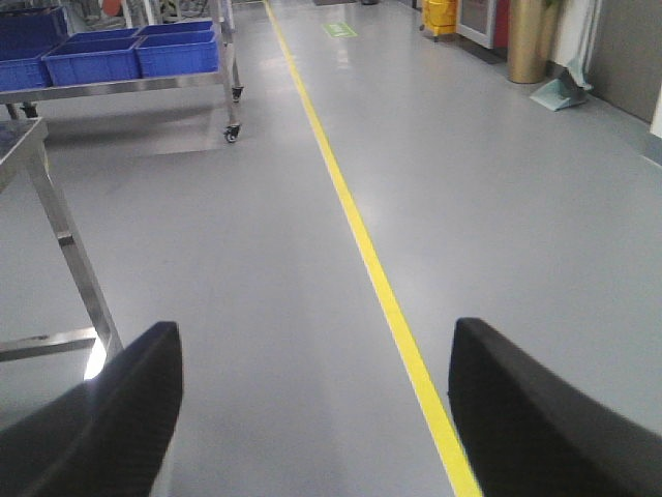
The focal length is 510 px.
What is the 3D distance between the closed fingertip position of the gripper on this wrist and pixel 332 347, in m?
1.432

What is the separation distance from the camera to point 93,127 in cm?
328.6

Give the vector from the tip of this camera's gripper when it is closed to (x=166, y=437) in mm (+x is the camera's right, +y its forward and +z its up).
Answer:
(-33, -11, -15)

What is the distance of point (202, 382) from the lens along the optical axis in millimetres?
1431

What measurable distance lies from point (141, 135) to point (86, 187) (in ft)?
2.227

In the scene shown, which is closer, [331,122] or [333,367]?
[333,367]

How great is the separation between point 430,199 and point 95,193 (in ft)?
5.209

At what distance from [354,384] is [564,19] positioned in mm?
2934

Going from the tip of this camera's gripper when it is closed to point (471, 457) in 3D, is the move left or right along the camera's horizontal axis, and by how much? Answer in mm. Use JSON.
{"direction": "right", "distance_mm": 32}

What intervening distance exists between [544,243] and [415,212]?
1.662 feet

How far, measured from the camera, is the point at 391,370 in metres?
1.425

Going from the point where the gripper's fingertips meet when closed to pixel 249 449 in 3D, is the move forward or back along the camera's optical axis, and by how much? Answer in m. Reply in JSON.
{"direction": "forward", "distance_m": 1.122}

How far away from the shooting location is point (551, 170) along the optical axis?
2391 millimetres

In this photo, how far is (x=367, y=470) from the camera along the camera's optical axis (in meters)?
1.179

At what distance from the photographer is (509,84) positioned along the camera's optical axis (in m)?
3.497

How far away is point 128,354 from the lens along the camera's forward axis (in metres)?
0.098

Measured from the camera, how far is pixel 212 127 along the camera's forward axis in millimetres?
3146

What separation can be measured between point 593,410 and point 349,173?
2.434 metres

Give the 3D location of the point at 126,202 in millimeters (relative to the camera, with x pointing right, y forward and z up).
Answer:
(-899, 2387, 110)

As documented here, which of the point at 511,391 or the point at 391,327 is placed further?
the point at 391,327

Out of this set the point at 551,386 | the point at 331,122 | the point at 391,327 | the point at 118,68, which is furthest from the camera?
the point at 331,122

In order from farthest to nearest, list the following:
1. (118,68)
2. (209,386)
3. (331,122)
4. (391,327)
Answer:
(331,122) > (118,68) > (391,327) > (209,386)

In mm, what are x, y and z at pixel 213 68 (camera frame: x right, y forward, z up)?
(-577, 2786, 853)

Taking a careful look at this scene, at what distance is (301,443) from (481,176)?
5.176ft

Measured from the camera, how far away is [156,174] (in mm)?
2627

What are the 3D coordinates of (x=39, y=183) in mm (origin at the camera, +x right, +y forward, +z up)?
(-595, 1094, 90)
